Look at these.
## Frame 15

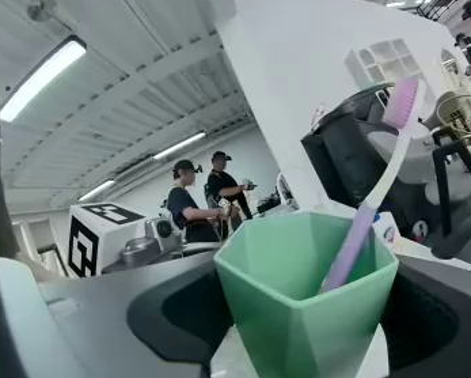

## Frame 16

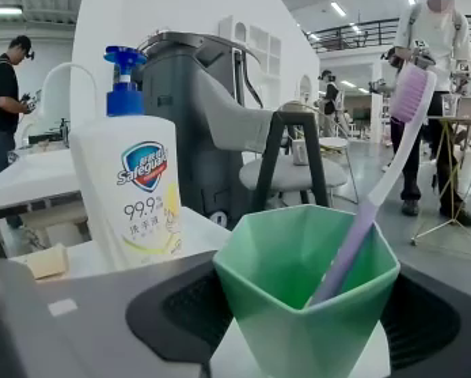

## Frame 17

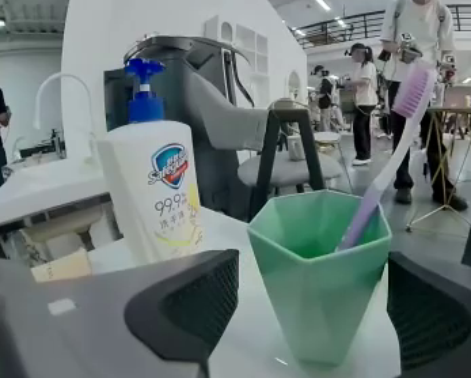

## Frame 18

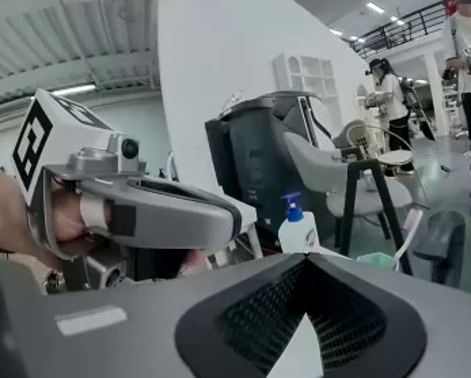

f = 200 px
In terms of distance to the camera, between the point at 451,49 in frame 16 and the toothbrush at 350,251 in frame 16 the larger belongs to the point at 451,49 in frame 16.
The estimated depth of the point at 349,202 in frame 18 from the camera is 0.68 m.
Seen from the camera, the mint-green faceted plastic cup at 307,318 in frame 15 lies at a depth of 0.06 m.
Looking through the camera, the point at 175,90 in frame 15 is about 2.94 m away.
